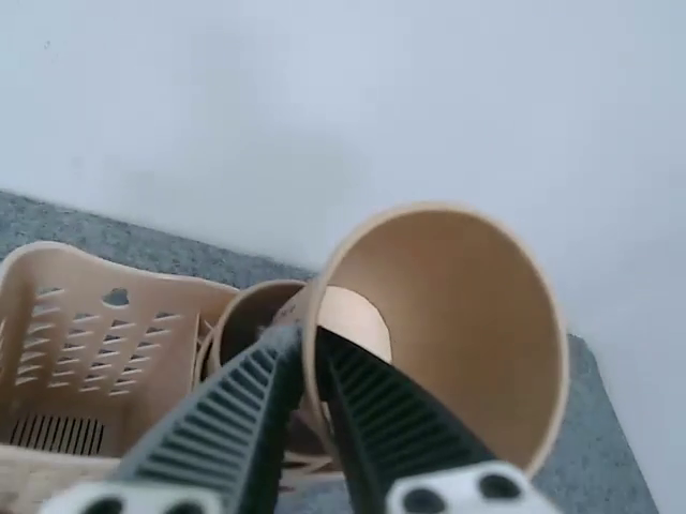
[INFO] pixel (84, 427) camera range (inches): 11.5
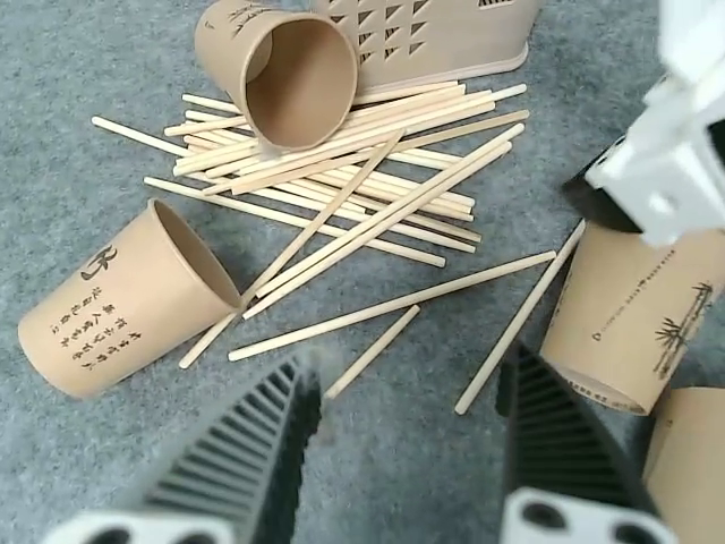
[INFO] pixel (630, 31) camera range (inches): 14.2
